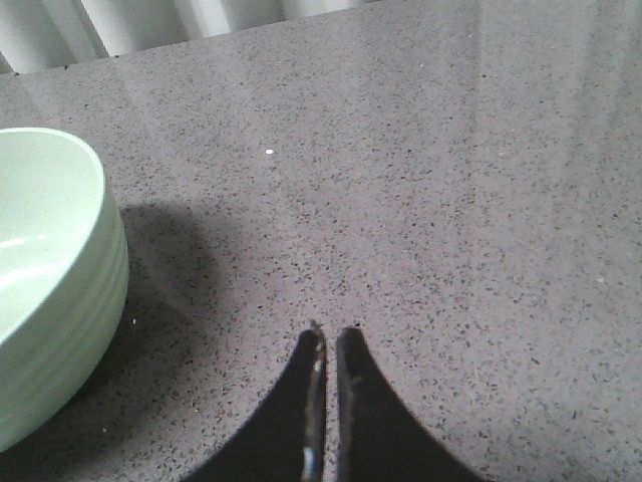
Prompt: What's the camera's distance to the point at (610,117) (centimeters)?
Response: 34.7

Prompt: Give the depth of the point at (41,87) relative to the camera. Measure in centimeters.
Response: 55.6

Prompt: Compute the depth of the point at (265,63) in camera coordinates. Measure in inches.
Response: 19.8

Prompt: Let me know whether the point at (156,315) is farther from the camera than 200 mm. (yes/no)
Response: yes

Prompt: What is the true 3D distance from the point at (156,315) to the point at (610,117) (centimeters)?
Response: 33.2

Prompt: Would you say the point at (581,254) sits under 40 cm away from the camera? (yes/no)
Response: yes

